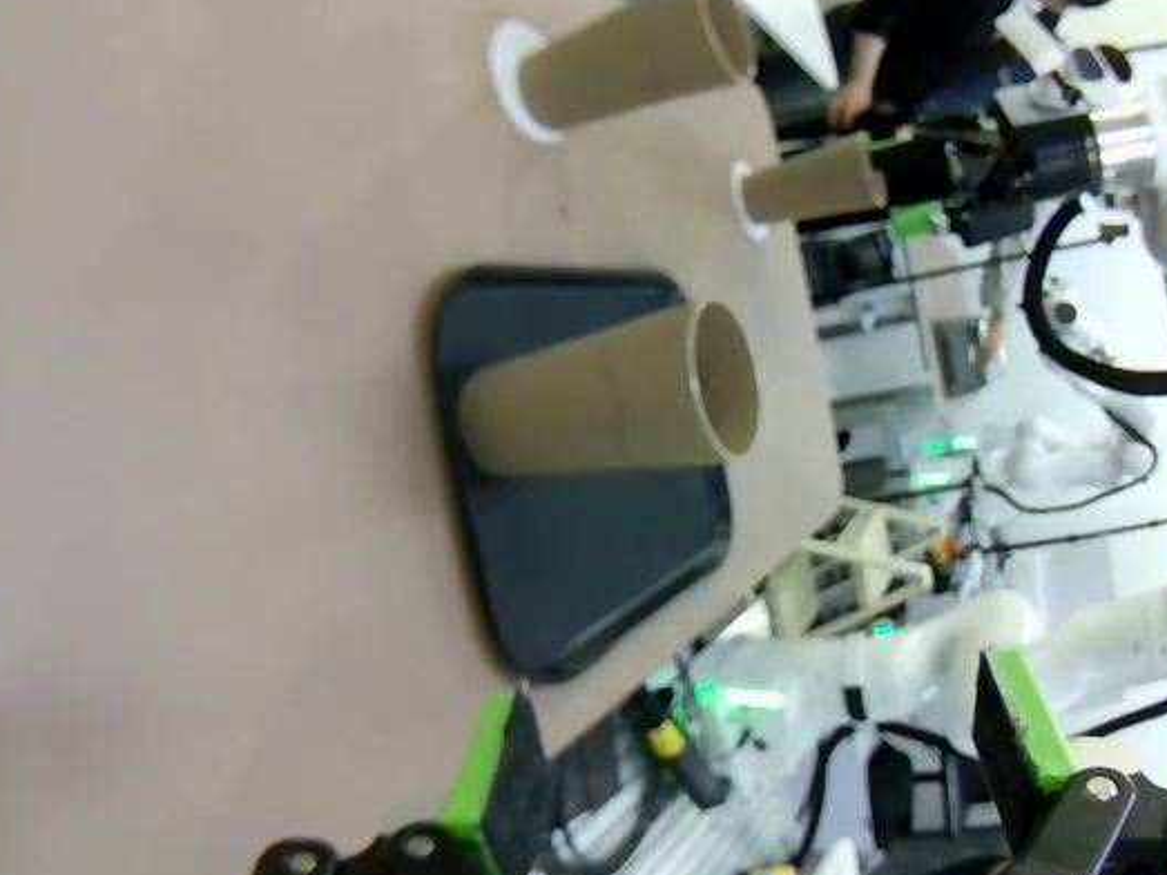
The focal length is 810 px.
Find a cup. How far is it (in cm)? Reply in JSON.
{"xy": [652, 393], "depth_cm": 38.9}
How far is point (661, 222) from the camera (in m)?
0.737
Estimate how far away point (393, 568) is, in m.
0.397
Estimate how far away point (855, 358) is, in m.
2.861
